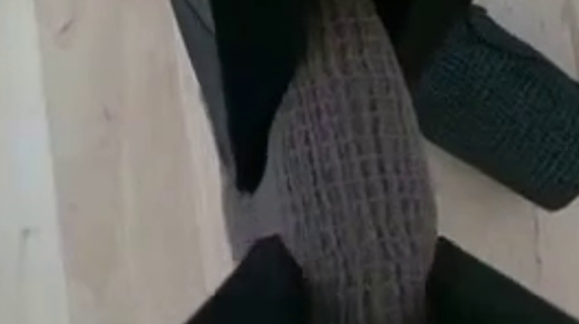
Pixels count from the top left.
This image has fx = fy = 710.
the spot at pixel (558, 152) distance to camera: 206 millimetres
lens-to-spot at pixel (540, 235) distance: 236 millimetres
point-to-point distance the spot at pixel (514, 228)–the spot at pixel (540, 235): 9 millimetres
depth reading for the spot at pixel (137, 265): 239 millimetres
the spot at pixel (44, 9) depth: 240 millimetres
the spot at pixel (564, 27) depth (from camera): 237 millimetres
the spot at pixel (514, 228) distance from lens: 236 millimetres
